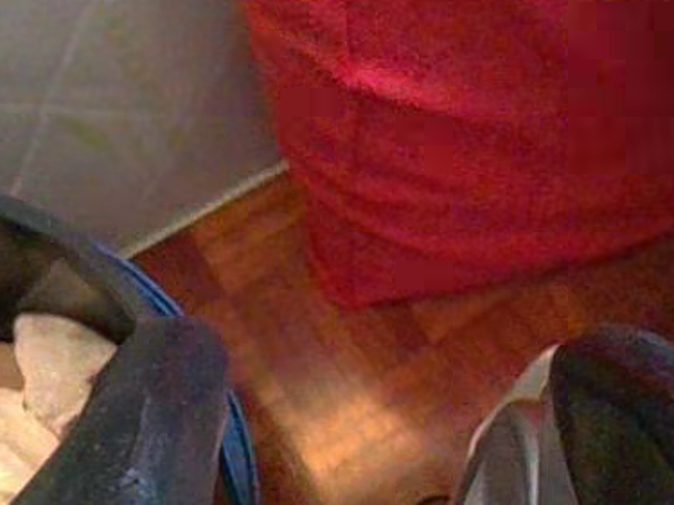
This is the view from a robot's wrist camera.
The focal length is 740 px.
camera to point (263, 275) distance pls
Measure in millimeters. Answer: 600 millimeters.
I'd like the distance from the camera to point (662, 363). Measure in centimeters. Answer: 8.2 centimeters.
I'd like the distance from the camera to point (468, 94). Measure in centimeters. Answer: 36.4 centimeters.
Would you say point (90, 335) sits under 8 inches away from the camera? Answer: No.
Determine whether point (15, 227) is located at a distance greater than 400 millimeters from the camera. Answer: No.
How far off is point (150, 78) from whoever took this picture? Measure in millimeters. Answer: 459 millimeters.
